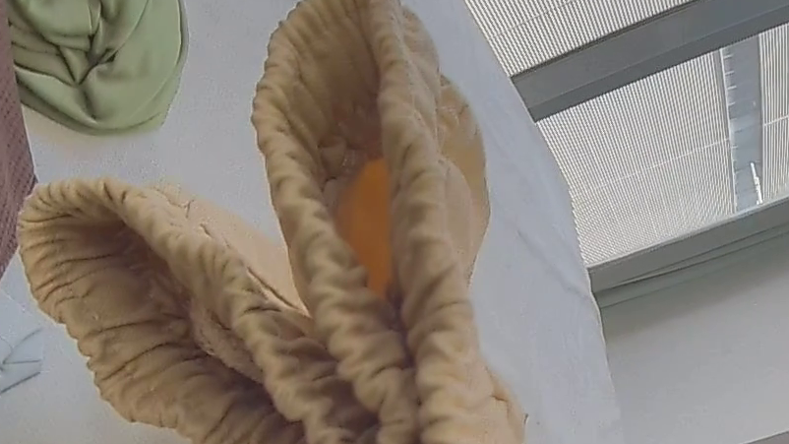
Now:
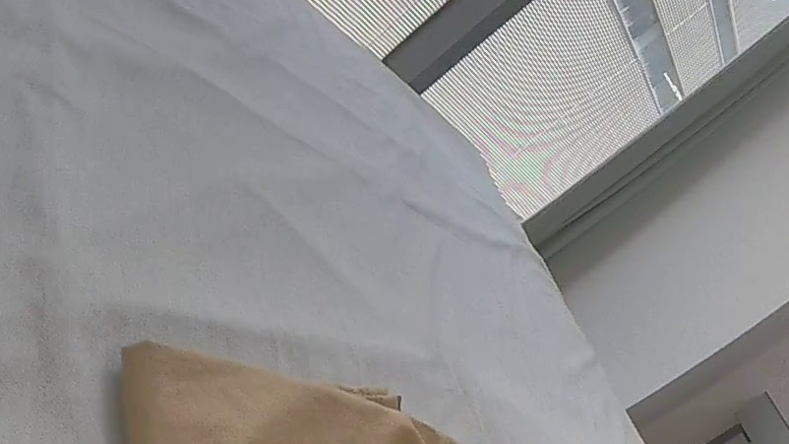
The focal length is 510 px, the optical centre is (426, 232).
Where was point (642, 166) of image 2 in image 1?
[710, 253]
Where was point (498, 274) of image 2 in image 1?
[568, 316]
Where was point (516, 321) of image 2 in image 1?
[574, 366]
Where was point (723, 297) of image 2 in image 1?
[746, 401]
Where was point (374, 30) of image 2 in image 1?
[505, 50]
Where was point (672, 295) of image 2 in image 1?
[699, 383]
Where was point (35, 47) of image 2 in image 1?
[292, 6]
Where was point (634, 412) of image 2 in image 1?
out of view
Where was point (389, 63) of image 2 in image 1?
[517, 88]
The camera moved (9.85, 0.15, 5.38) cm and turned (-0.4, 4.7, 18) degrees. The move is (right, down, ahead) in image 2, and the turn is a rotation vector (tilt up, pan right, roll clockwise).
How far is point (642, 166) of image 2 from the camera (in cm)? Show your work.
Same point in image 1: (710, 253)
Lens distortion: too large to triangulate
Depth by eye ≈ 199.6 cm
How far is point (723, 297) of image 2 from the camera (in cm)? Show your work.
Same point in image 1: (746, 401)
Lens distortion: too large to triangulate
Depth by eye ≈ 180.1 cm
